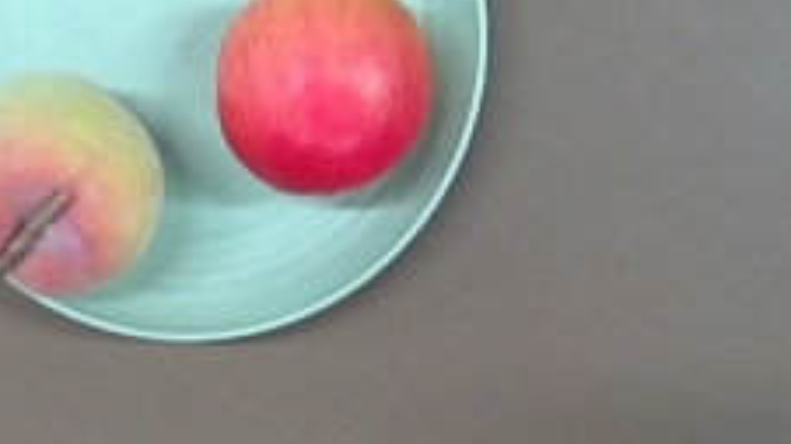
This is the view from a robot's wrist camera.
Question: If the frame were rotated by one half-turn, where would the pomegranate at pixel (327, 61) sit relative to the peach at pixel (47, 169), right or left?
Answer: left

Question: To stop the pomegranate at pixel (327, 61) from being pushed sideways into the peach at pixel (47, 169), which side of the pomegranate at pixel (327, 61) should a stopper go on, right or left, as the camera sees it?
Answer: left

